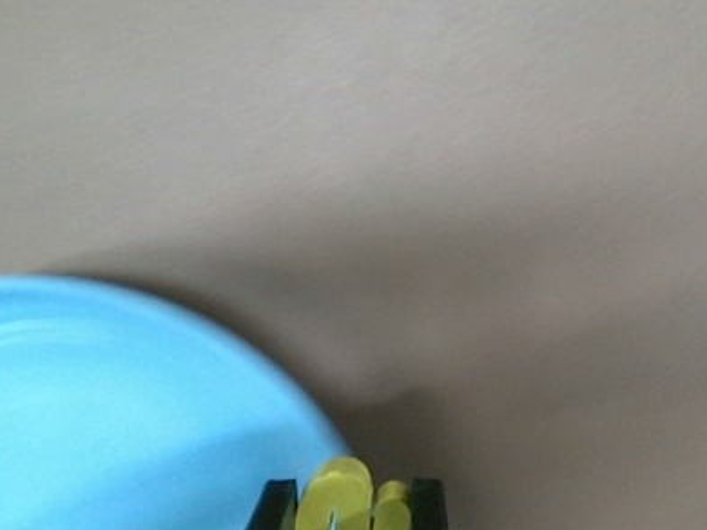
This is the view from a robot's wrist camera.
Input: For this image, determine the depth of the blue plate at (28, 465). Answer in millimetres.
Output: approximately 217 millimetres
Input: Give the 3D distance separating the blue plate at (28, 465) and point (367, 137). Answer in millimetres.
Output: approximately 142 millimetres
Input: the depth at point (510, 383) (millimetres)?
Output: approximately 220 millimetres
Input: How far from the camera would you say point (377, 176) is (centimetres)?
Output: approximately 21.1 centimetres
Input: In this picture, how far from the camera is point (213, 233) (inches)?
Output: approximately 8.4 inches
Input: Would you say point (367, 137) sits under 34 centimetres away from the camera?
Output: yes
